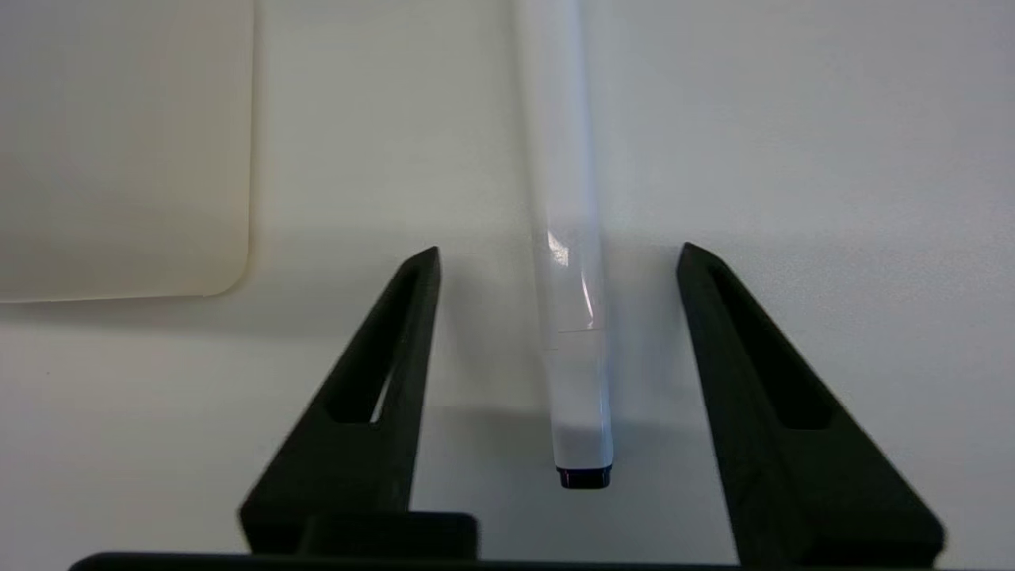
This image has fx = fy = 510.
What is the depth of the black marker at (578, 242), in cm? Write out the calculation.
Real span: about 1.8 cm
Edge pixels: (541, 245), (600, 241)
Span in pixels = sqrt((600 - 541)^2 + (245 - 241)^2) = 59 px
Distance = focal length * real span / span in pixels = 510 * 1.8 / 59 = 15.6 cm
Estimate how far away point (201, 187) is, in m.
0.173
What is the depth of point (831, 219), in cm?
14.7
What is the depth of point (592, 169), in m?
0.156
